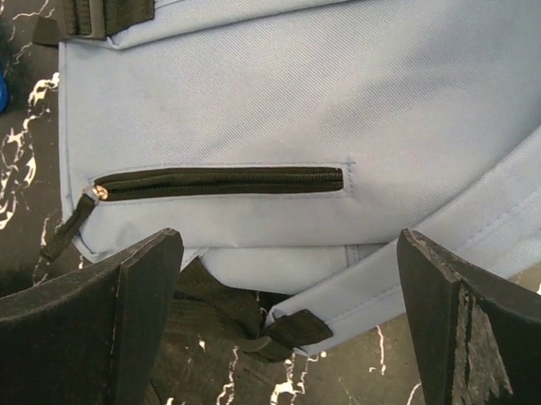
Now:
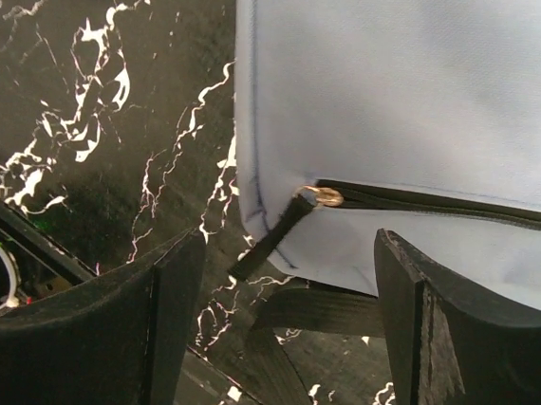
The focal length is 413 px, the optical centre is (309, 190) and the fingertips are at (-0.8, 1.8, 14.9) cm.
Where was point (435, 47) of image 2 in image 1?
[136, 88]
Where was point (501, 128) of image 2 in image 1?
[173, 124]
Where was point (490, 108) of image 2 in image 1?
[166, 114]
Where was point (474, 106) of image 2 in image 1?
[159, 114]
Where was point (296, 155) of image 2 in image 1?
[83, 168]
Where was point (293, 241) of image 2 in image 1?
[88, 231]
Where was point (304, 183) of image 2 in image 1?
[88, 186]
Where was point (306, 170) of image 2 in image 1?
[88, 177]
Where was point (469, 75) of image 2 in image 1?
[154, 98]
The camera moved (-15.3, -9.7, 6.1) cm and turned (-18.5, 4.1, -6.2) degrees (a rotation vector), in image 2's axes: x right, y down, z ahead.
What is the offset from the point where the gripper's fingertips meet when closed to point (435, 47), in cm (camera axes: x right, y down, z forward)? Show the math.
In image 1: (136, 88)
Lens distortion: small
Without the rotation = (136, 88) rotated by (18.5, -4.1, 6.2) degrees = (91, -104)
Parallax in x = 91 - 435 = -344 px
Pixels from centre = 91 - 309 = -218 px
Depth = (focal length × move right - pixels from centre × move ahead) / parallax = (413 × (-15.3) - (-218) × 6.1) / (-344) = (-6318.9 - (-1329.8)) / (-344) = -4989.1 / (-344) = 14.5 cm
Right of the camera = (x - centre x) × depth / focal length = (435 - 309) × 14.5 / 413 = 4.4 cm
Down from the camera = (y - centre y) × depth / focal length = (47 - 190) × 14.5 / 413 = -5.0 cm
From the fingertips = (right, down, depth) - fingertips = (4.4, -5.0, 14.5) - (-0.8, 1.8, 14.9) = (5.2, -6.8, -0.4) cm
If I closed now, would that point be between the fingertips? no
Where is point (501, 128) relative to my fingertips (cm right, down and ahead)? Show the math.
In image 1: (173, 124)
Lens distortion: small
Without the rotation = (173, 124) rotated by (18.5, -4.1, 6.2) degrees = (137, -49)
Parallax in x = 137 - 501 = -364 px
Pixels from centre = 137 - 309 = -172 px
Depth = (focal length × move right - pixels from centre × move ahead) / parallax = (413 × (-15.3) - (-172) × 6.1) / (-364) = (-6318.9 - (-1049.2)) / (-364) = -5269.7 / (-364) = 14.5 cm
Right of the camera = (x - centre x) × depth / focal length = (501 - 309) × 14.5 / 413 = 6.7 cm
Down from the camera = (y - centre y) × depth / focal length = (128 - 190) × 14.5 / 413 = -2.2 cm
From the fingertips = (right, down, depth) - fingertips = (6.7, -2.2, 14.5) - (-0.8, 1.8, 14.9) = (7.5, -4.0, -0.4) cm
If I closed now, would that point be between the fingertips? no
